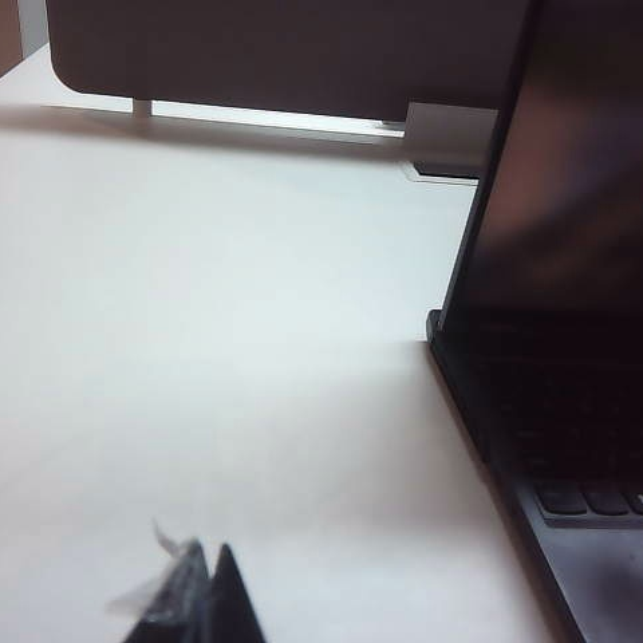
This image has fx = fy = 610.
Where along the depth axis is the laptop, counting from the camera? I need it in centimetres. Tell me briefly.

I'd estimate 36.7cm.

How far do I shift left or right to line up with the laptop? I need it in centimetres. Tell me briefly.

Best guess: 18.1cm to the right.

